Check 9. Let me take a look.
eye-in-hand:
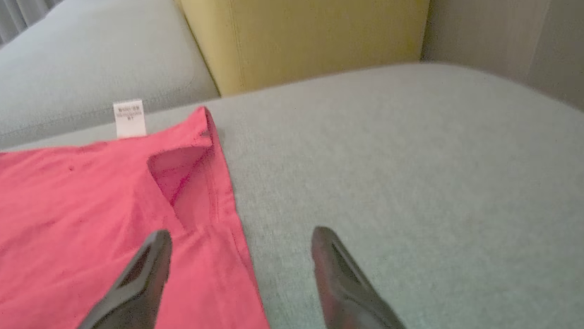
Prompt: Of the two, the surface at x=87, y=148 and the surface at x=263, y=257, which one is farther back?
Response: the surface at x=87, y=148

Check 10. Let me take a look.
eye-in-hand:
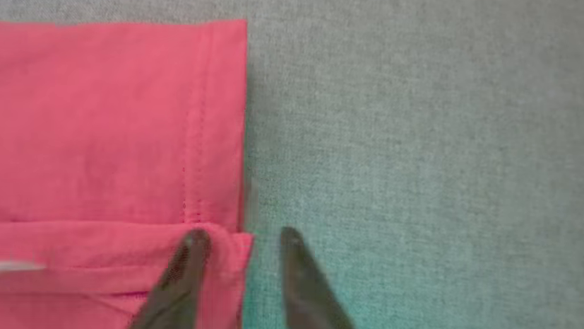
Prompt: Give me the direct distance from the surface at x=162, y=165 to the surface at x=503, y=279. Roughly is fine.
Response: 5 in

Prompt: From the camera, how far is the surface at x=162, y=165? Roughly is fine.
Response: 4 in

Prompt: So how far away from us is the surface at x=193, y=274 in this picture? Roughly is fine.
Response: 3 in

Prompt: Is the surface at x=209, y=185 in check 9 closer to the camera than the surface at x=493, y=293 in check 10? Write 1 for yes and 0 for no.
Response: 0

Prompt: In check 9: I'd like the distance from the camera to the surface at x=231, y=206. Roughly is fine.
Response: 8 in

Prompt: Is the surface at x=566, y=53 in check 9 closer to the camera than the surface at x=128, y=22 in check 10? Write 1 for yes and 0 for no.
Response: 0

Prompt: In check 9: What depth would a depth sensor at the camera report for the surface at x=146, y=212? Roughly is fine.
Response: 7 in

